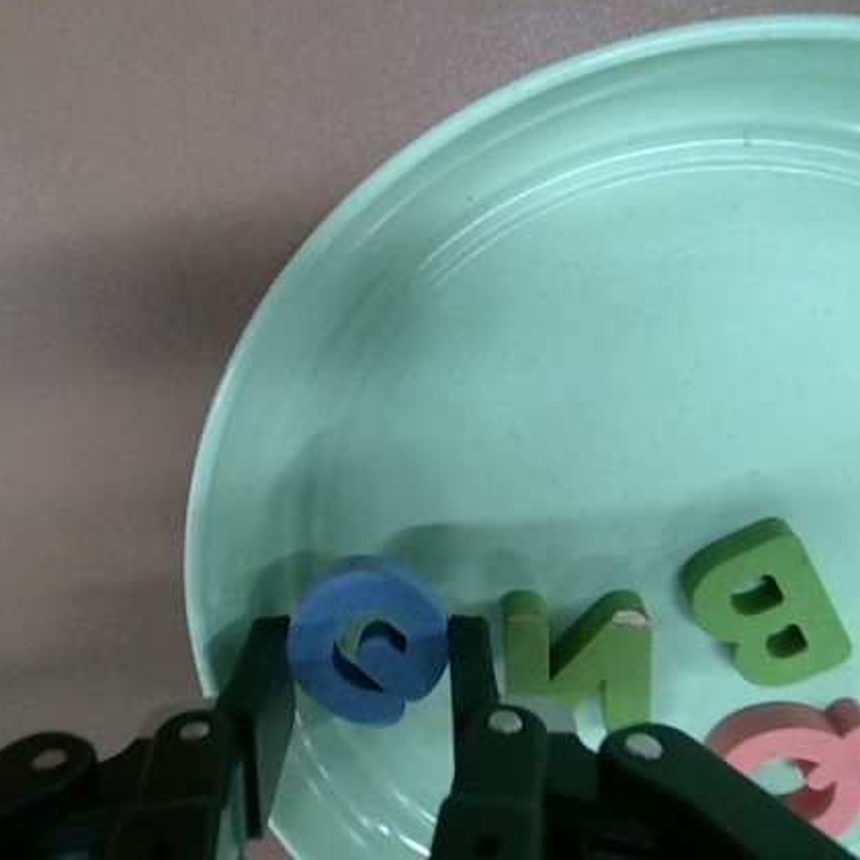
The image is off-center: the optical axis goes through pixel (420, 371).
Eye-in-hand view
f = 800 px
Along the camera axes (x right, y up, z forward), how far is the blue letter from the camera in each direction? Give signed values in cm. (-0.9, -4.9, 14.2)
